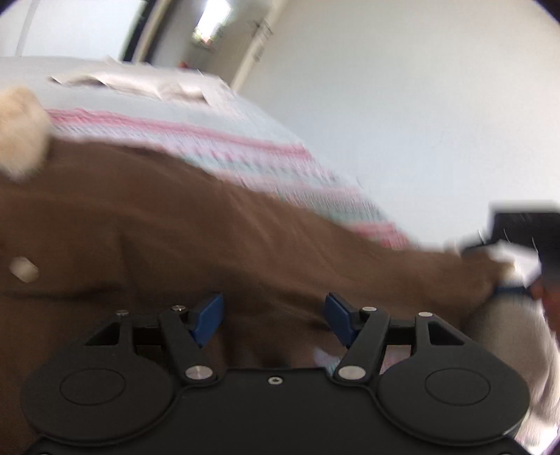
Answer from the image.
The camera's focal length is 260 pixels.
Query: closer one? pixel x=446, y=71 / pixel x=303, y=151
Result: Pixel x=303, y=151
Query: Farther one, pixel x=268, y=187 or pixel x=107, y=351?
Result: Pixel x=268, y=187
Query: closer one? pixel x=382, y=104 / pixel x=372, y=316
Result: Pixel x=372, y=316
Query: Give me the direct distance from pixel x=268, y=187 to pixel x=303, y=151.
Result: 28.8 centimetres
